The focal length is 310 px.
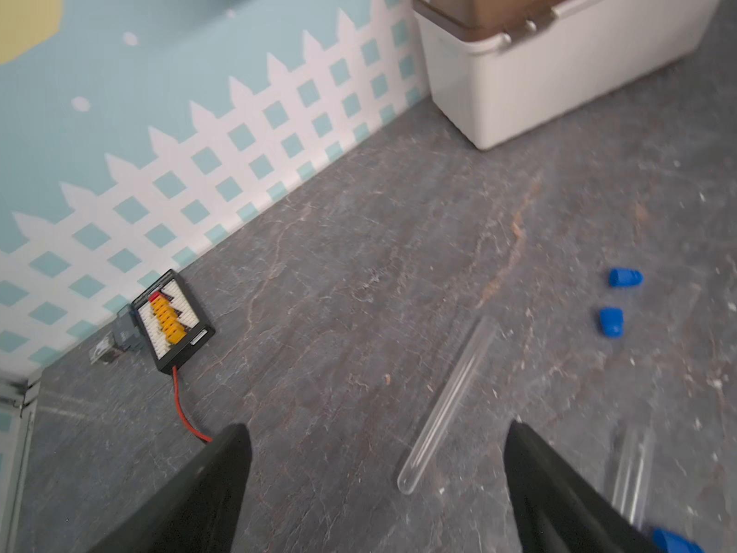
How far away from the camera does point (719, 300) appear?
238 millimetres

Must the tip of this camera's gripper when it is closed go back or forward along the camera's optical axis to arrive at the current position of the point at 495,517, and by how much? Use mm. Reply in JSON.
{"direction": "forward", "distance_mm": 118}

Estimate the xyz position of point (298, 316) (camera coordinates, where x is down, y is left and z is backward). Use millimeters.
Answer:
(43, 81, -361)

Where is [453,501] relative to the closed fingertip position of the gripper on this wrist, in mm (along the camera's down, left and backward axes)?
(104, -60, -130)

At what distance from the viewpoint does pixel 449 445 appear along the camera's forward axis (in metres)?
0.245

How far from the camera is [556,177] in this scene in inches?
13.86

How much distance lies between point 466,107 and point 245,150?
326mm

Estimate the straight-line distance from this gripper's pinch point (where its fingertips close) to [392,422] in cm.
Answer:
18.6

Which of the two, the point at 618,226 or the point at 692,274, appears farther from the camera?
the point at 618,226

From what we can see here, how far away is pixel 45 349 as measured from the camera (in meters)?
0.478

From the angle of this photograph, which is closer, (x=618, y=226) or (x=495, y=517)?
(x=495, y=517)

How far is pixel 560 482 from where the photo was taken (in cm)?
7.0

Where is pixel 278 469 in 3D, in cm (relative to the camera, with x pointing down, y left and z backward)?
(15.8, 7.8, -27.8)

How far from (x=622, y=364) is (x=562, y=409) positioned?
5.8 cm

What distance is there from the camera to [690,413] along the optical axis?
0.689 ft

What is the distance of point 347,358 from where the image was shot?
31.3cm

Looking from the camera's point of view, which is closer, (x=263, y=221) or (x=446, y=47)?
(x=446, y=47)

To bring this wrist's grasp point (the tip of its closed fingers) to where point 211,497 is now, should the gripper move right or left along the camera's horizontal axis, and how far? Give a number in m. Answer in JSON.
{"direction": "left", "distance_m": 0.040}

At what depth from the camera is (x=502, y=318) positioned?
28.5 centimetres

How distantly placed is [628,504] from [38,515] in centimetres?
52.8

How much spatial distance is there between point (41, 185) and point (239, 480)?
1.588 ft

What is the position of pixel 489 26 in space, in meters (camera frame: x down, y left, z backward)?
(-0.233, -0.121, -0.299)

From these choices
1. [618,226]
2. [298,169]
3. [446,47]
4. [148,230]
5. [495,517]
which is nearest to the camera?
[495,517]

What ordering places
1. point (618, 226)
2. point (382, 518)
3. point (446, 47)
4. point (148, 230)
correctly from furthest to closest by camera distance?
point (148, 230) > point (446, 47) > point (618, 226) > point (382, 518)

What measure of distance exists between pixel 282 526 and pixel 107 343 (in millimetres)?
327

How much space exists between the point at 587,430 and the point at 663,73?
0.451 metres

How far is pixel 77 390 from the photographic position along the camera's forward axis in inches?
16.05
